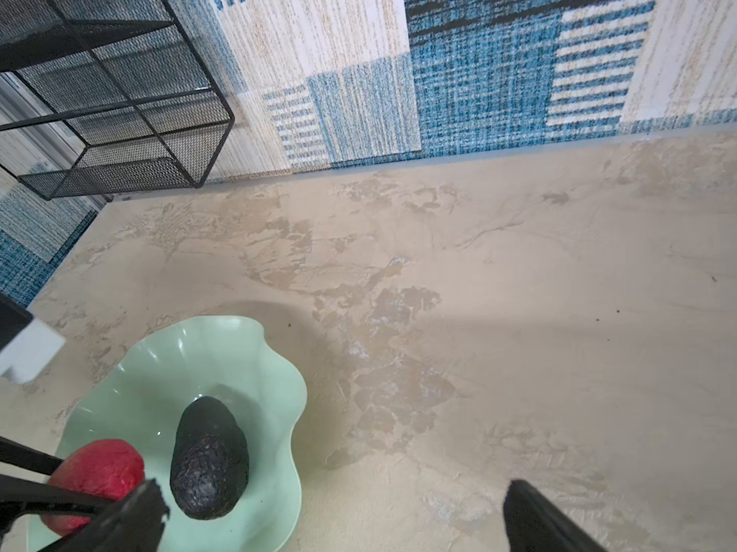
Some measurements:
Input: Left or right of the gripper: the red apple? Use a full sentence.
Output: To center on the red apple, the arm must translate left.
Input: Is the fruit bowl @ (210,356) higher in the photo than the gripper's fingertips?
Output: Yes.
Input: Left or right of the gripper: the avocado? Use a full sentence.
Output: To center on the avocado, the arm must translate left.
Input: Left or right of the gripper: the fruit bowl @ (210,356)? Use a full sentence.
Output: To center on the fruit bowl, the arm must translate left.
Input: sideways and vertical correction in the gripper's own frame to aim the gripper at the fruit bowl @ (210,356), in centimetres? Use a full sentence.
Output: Aligning the claw with the fruit bowl @ (210,356) in gripper coordinates takes 11.2 cm to the left and 9.9 cm down.
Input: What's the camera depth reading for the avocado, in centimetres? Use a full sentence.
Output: The avocado is at a depth of 24.8 cm.
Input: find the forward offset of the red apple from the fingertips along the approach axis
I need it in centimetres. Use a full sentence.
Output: In the pointing direction, the distance still to close between the jaws and the red apple is 10.5 cm.
